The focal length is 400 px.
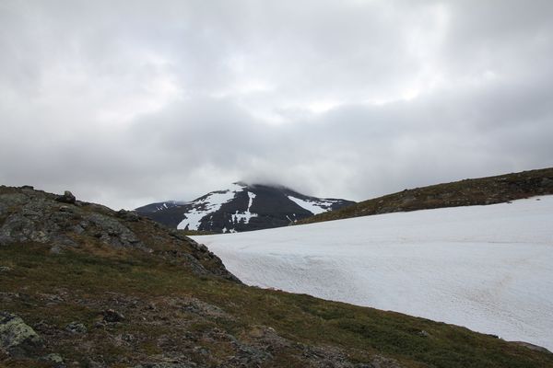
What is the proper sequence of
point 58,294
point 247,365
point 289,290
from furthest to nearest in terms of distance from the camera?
point 289,290, point 58,294, point 247,365

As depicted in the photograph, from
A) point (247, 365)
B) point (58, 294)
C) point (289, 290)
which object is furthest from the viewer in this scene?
point (289, 290)

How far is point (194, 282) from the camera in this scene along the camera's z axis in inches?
1246

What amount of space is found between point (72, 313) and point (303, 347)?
37.4ft

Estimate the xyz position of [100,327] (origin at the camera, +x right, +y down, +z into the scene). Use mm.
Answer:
(-7959, 6463, 18250)

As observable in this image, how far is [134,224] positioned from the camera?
42.7m

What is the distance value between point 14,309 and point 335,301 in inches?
1133

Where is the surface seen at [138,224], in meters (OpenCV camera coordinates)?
(-14.68, 4.27, 43.12)

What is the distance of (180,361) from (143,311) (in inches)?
240

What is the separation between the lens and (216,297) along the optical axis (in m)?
27.6

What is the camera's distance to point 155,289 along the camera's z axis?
86.4ft

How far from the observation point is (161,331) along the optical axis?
19.2 m

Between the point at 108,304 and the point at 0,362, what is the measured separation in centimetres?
865

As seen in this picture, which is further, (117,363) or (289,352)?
(289,352)

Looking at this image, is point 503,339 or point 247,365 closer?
point 247,365

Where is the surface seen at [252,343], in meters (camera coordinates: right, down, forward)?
(-1.16, 7.87, 19.92)

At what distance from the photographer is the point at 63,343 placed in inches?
626

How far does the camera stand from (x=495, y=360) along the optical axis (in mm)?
25750

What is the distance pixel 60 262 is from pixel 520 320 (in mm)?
38588

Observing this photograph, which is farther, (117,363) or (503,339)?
(503,339)

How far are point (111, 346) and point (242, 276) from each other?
3586cm

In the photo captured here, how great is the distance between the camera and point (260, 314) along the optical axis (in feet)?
86.5

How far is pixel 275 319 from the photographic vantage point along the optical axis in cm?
2612
